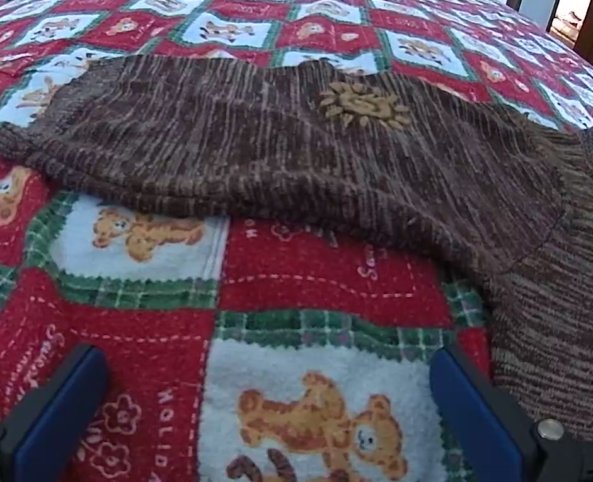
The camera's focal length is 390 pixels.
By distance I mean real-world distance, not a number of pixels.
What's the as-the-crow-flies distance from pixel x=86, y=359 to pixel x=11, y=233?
Around 7.8 cm
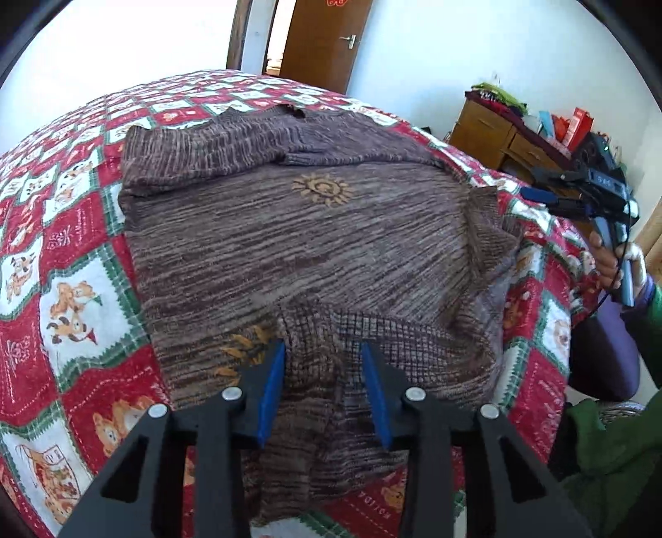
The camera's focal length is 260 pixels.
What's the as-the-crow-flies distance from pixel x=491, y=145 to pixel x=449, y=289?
Around 138.5 cm
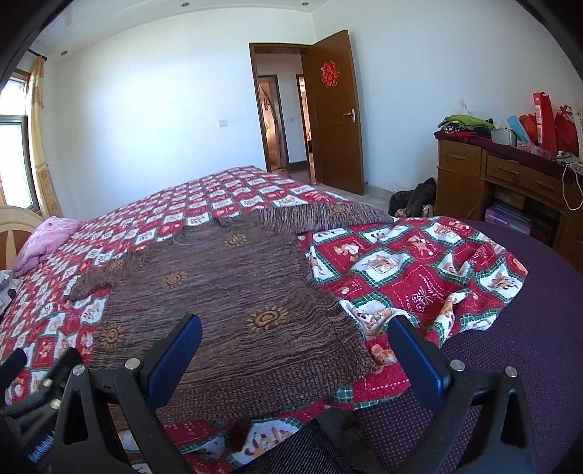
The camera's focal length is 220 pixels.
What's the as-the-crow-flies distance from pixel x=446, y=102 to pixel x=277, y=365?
Around 199.1 cm
